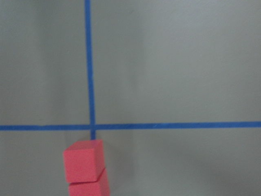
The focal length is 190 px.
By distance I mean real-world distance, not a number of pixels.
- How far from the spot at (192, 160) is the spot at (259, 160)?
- 11.3 centimetres
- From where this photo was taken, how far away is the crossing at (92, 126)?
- 34.3 centimetres
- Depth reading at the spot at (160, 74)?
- 33.2 centimetres
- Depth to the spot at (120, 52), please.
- 33.4 centimetres
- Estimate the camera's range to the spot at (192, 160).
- 33.2 centimetres
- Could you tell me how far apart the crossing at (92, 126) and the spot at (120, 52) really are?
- 14.4 centimetres
